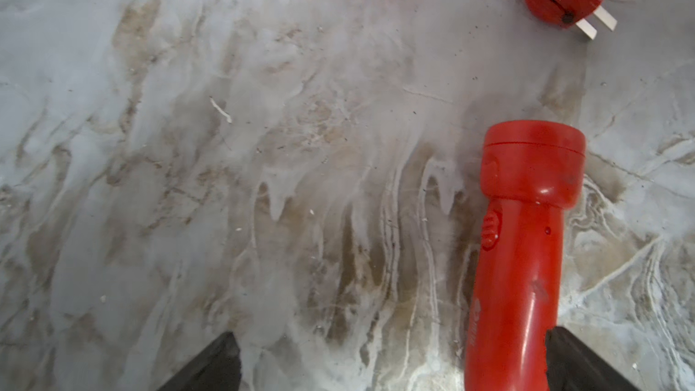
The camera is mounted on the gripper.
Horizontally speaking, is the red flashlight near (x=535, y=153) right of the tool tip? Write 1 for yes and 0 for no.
1

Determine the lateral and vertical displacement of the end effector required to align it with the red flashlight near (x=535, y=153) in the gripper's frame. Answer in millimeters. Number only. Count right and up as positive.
62, 35

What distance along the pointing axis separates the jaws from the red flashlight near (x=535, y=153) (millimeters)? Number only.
59

